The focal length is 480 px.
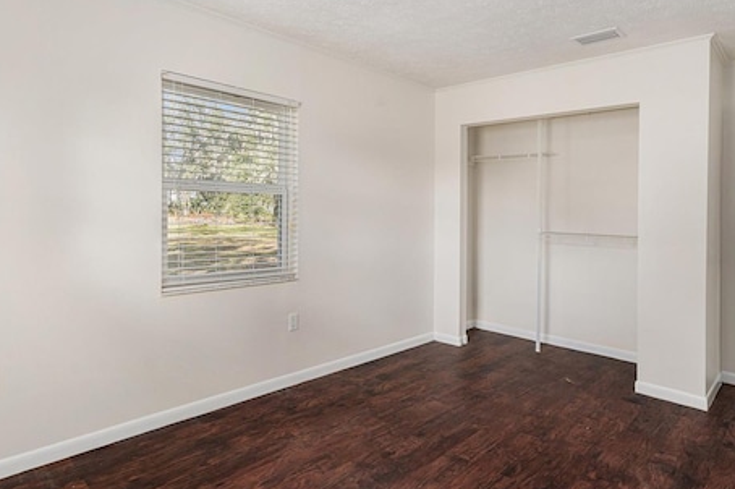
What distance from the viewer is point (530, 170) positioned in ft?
15.7

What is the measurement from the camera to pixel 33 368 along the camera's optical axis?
2566mm

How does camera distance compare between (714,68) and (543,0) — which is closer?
(543,0)

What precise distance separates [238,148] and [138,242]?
35.4 inches

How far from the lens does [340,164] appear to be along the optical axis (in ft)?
12.8

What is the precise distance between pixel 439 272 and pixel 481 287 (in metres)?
0.71

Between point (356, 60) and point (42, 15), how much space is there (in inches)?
84.0

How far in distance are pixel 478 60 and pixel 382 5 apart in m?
1.26

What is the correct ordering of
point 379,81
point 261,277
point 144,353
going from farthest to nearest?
point 379,81
point 261,277
point 144,353

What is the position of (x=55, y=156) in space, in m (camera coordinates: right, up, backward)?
(-1.58, 0.46, -2.54)

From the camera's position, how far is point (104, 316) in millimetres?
2768

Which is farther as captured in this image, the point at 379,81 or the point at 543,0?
the point at 379,81

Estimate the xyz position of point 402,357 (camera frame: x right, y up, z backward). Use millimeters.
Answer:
(326, -993, -4384)

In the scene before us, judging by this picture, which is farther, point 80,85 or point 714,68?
point 714,68

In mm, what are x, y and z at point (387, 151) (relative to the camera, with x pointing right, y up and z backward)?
(192, 847, -4287)

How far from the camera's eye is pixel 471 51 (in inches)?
139

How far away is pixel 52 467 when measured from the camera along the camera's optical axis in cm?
261

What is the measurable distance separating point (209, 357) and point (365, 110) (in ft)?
7.44

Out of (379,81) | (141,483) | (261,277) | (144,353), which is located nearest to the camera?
(141,483)

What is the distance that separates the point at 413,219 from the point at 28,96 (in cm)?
305

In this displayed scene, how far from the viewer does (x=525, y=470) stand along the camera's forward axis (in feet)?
8.21

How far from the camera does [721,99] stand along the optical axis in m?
3.42

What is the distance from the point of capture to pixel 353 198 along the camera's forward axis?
4030 mm
